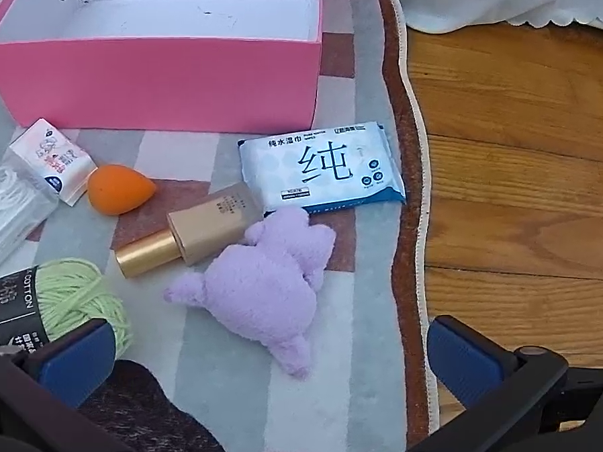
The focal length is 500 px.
For the orange ball at (113, 188) to come late in a sideways sweep across the picture, which side should the sweep start on, right or left? Format: JSON Answer: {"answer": "right"}
Someone behind the camera is looking at the purple plush toy at (259, 291). Which way should they turn their head to see the orange ball at (113, 188), right or left? Format: JSON Answer: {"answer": "left"}
Standing equally far from each, which of the pink box at (188, 24) or the orange ball at (113, 188) would call for the longer focal length to fill the shot? Format: JSON Answer: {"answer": "the orange ball"}
Cropping away the upper part of the picture bit by bit, which of the blue-white wipes pack at (341, 166) or the purple plush toy at (259, 291) is the last to remain? Format: JSON Answer: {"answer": "the purple plush toy"}
Would the pink box at (188, 24) fit inside a box that only just holds the orange ball at (113, 188)? Format: JSON Answer: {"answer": "no"}
